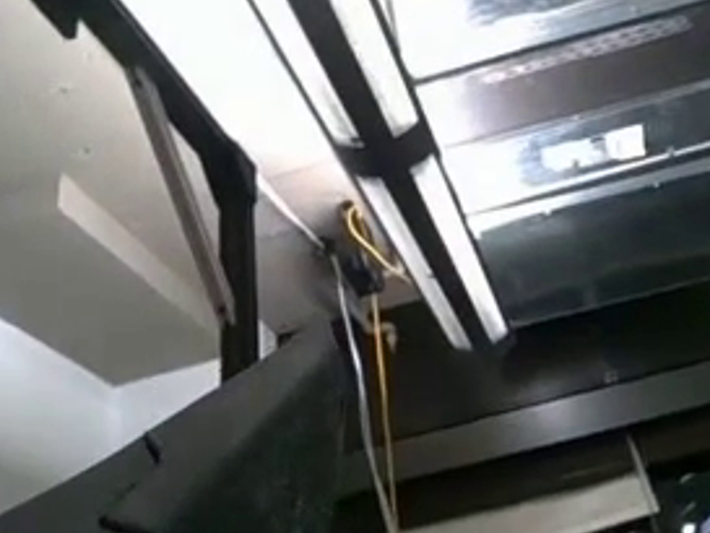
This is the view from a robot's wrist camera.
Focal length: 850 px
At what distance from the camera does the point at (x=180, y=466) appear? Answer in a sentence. In this image, the depth of the point at (x=180, y=466) is roughly 0.07 meters.
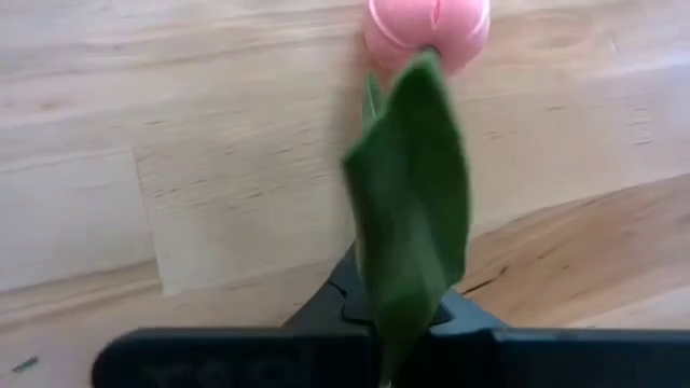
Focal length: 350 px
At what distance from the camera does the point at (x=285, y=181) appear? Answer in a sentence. In this image, the depth of the point at (x=285, y=181) is roughly 0.11 meters.
